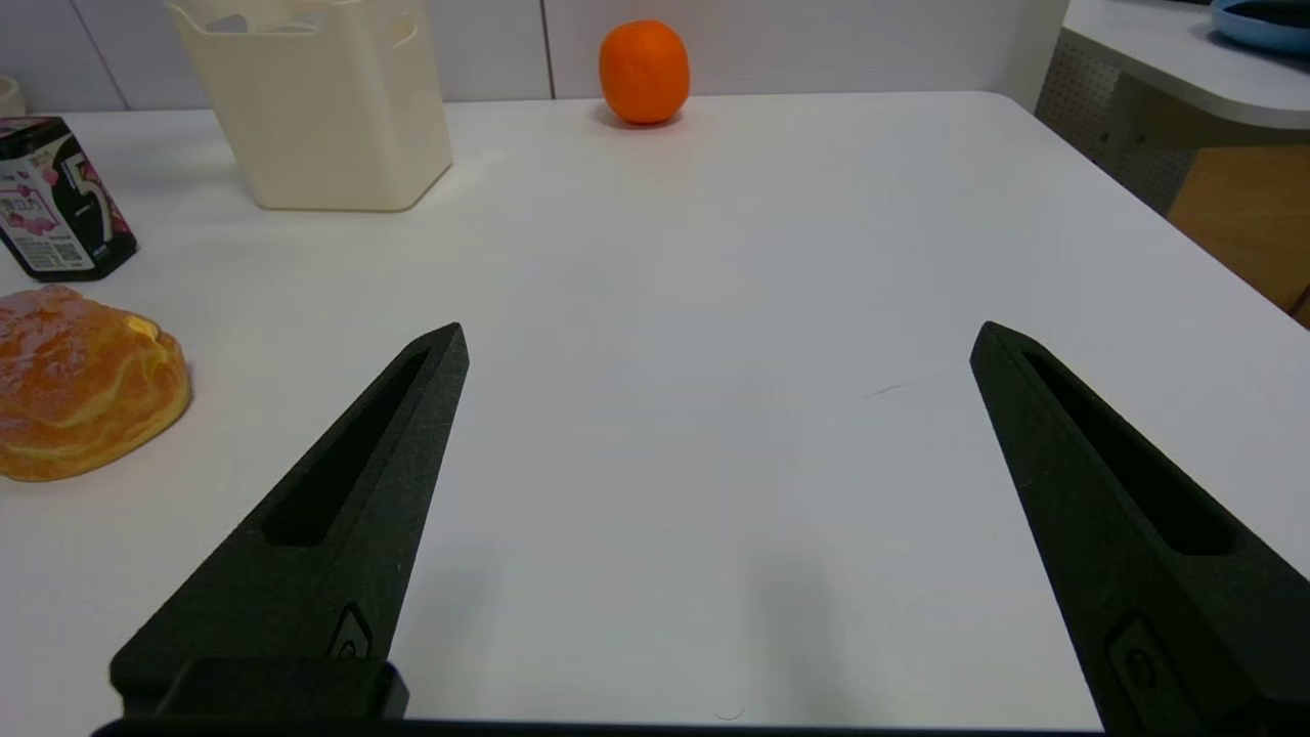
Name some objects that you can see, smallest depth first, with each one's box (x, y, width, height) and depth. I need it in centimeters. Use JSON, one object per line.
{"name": "brown bread bun", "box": [0, 286, 190, 195], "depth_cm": 24.6}
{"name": "cream plastic basket", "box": [169, 0, 282, 211], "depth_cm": 38.4}
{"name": "orange fruit", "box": [599, 19, 91, 106], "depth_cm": 50.0}

